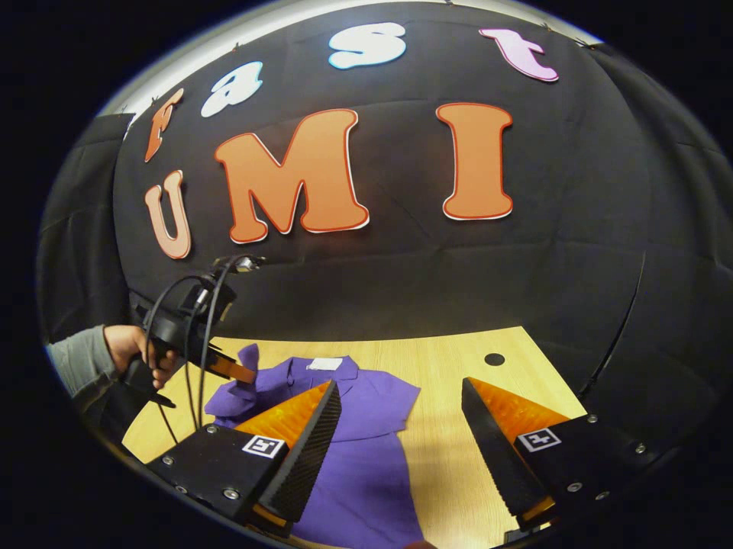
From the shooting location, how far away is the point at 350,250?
586 mm

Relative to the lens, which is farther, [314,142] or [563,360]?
[563,360]

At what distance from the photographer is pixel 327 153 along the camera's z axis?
0.465m

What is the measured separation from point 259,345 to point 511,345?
0.836 meters

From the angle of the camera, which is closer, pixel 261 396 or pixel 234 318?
pixel 261 396

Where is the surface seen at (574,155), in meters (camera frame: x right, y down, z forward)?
(0.499, -0.349, 0.370)

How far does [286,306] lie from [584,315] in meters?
0.955

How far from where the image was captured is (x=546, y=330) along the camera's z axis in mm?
633

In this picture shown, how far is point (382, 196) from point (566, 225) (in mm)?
485

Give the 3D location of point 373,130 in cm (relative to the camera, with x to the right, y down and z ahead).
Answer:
(0.6, -34.0, 43.2)

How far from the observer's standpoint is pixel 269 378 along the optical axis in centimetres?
59.0

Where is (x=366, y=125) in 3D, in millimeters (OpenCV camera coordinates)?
(-11, -354, 428)

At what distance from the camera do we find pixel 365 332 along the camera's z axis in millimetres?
733

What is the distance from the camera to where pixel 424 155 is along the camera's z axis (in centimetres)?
45.0

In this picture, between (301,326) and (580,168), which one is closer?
(580,168)

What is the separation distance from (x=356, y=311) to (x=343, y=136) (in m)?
0.511

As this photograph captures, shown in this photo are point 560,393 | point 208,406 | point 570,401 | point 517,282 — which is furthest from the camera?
point 517,282

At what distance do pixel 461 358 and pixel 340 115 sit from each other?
0.737 metres

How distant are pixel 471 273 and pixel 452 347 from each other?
0.838 feet

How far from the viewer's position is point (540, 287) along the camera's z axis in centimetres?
57.6

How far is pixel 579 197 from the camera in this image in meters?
0.422

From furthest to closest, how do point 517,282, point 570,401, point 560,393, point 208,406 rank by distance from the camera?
point 517,282 → point 208,406 → point 560,393 → point 570,401

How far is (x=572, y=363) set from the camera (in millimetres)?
625
